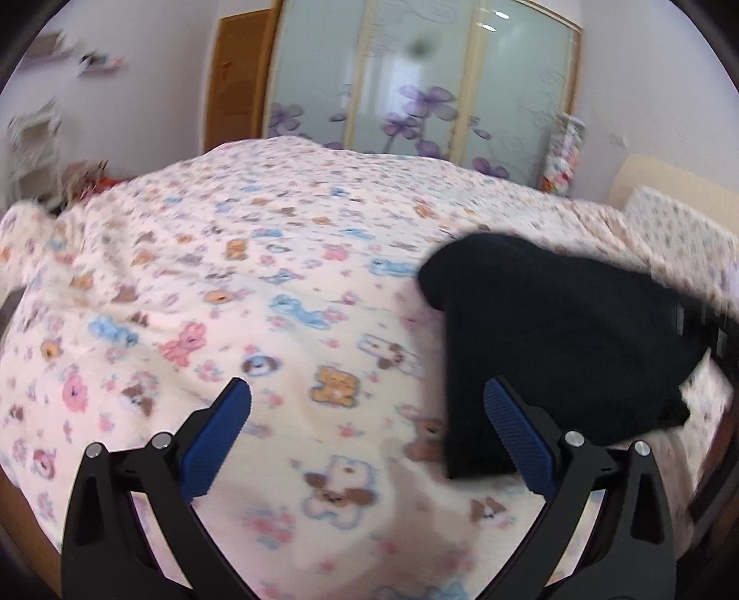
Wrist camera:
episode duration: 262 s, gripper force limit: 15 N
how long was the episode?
The episode lasted 262 s.
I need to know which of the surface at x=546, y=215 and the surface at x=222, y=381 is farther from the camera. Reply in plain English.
The surface at x=546, y=215, it's more distant.
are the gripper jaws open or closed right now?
The gripper jaws are open.
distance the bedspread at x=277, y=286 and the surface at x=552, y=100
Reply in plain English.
About 260.5 centimeters apart.
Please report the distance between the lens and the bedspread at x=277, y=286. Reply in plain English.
24.2 centimeters or so.
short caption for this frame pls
Gripper over bed with black cloth
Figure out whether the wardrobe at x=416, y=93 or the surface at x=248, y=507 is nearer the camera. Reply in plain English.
The surface at x=248, y=507, by the look of it.
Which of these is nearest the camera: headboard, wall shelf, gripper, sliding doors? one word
Gripper
